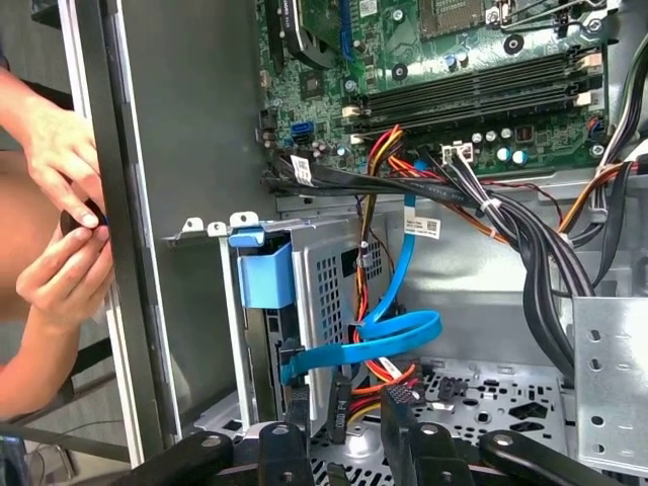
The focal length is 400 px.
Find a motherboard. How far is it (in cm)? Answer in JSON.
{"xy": [498, 78], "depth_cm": 25.5}
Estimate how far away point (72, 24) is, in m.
0.477
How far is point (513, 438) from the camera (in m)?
0.108
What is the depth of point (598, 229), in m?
0.220
